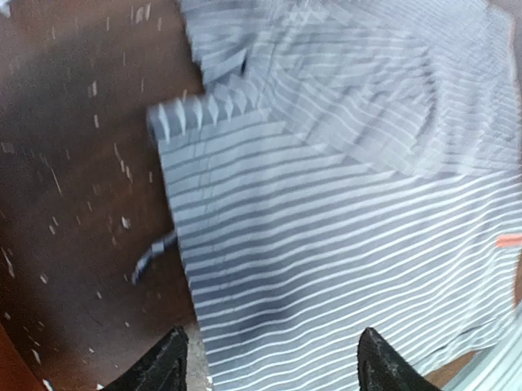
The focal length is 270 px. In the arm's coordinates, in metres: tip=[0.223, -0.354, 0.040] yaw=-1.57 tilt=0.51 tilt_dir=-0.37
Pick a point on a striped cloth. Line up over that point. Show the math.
Striped cloth: pixel (341, 173)
Going straight down, the gripper lands at: (258, 313)
Error right in the picture ≈ 0.043 m
Error up in the picture ≈ 0.069 m
Picture right, in the arm's axes = (cos(yaw), sin(yaw)) = (cos(-1.57), sin(-1.57)) = (0.001, -1.000)
Picture up, in the arm's axes = (-sin(yaw), cos(yaw)) = (1.000, 0.001)
Move = error right × picture right + error up × picture up = 0.043 × (0.001, -1.000) + 0.069 × (1.000, 0.001) = (0.069, -0.043) m
Goal = tip + move = (0.223, -0.354) + (0.069, -0.043) = (0.292, -0.397) m
Distance to move = √(0.069² + (-0.043)²) = 0.081 m
Lined up before the move (within 0.02 m)? 0.081 ≥ 0.02, so no
